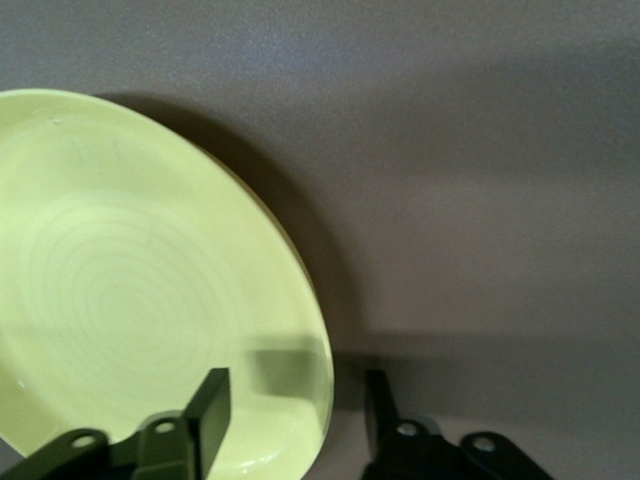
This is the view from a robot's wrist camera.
Give me the range from the camera to the spot at column 519, row 323.

Approximately 13.5cm.

Which is closer to the camera if you compare the spot at column 46, row 184 and the spot at column 278, row 113?

That would be the spot at column 278, row 113.

Less than 30cm between the lens and the spot at column 287, row 92? Reply YES or NO.

YES

what depth is the spot at column 85, row 152 at

14.7cm or so.

How far is the spot at column 272, row 290 from where the picture was taken?

Depth: 14.5cm.

What's the distance between the spot at column 278, row 113 and the spot at column 287, row 92?

I get 0.7cm.

I'm checking: the spot at column 406, row 31 further than 30cm from the camera? Reply YES or NO.

NO

